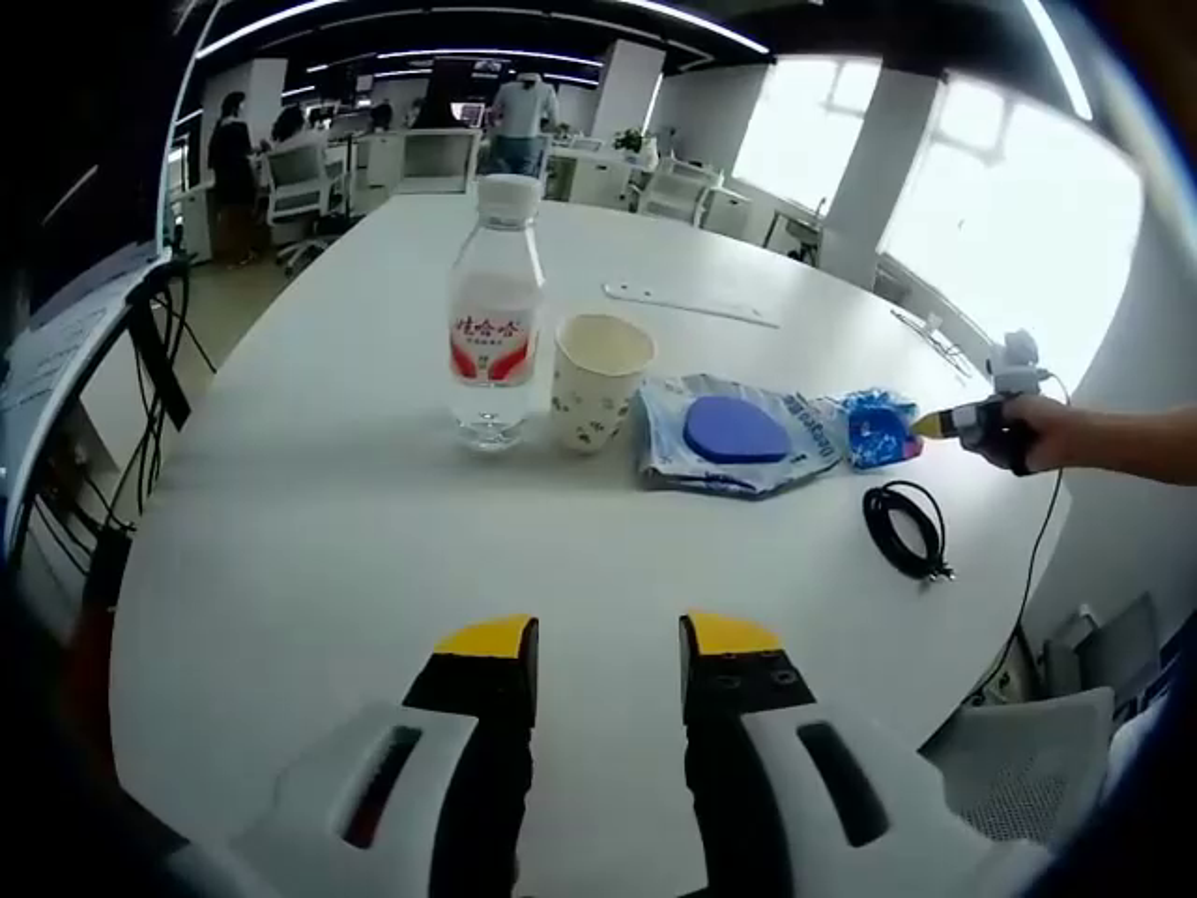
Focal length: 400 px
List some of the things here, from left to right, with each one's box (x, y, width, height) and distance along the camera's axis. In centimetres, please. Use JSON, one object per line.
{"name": "white office chair", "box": [395, 129, 86, 66], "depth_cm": 142.1}
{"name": "clear plastic water bottle", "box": [449, 174, 95, 277], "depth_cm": 18.6}
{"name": "white paper cup", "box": [550, 314, 105, 139], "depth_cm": 27.9}
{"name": "white ruler", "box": [602, 282, 178, 47], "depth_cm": 57.2}
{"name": "green potted plant", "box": [613, 129, 30, 32], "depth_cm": 273.7}
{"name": "white office chair", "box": [638, 159, 84, 67], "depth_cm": 260.1}
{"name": "blue white plastic package", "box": [640, 374, 204, 126], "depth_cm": 28.4}
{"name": "blue oval object", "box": [685, 397, 106, 67], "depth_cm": 32.1}
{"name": "blue white plastic package", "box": [814, 387, 108, 83], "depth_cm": 35.1}
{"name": "coiled black cable", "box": [862, 481, 92, 101], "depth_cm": 31.4}

